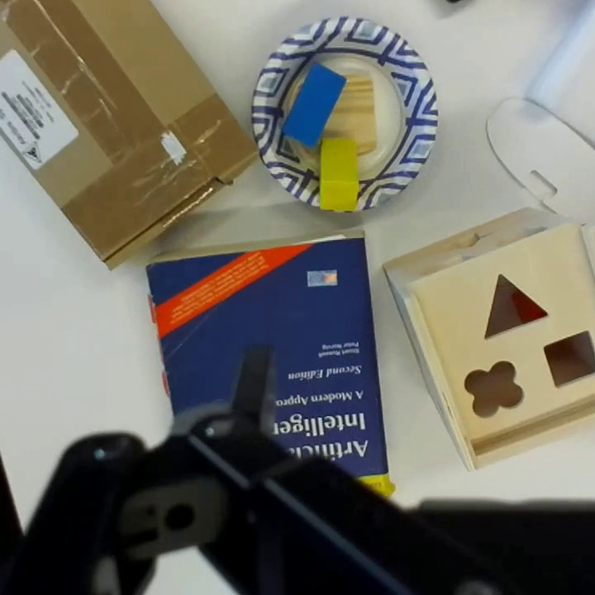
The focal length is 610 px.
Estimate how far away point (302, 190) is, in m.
0.501
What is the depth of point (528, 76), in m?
0.519
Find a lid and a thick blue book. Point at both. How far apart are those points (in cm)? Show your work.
Lid: pixel (463, 330), depth ≈ 42.9 cm
Thick blue book: pixel (276, 330), depth ≈ 51.9 cm
Offset across the image ≈ 13.9 cm
Depth offset = 51.9 - 42.9 = 9.0 cm
Straight-line distance = sqrt(offset across the image^2 + depth offset^2) = sqrt(13.9^2 + 9.0^2) = 16.6 cm
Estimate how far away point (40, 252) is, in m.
0.548
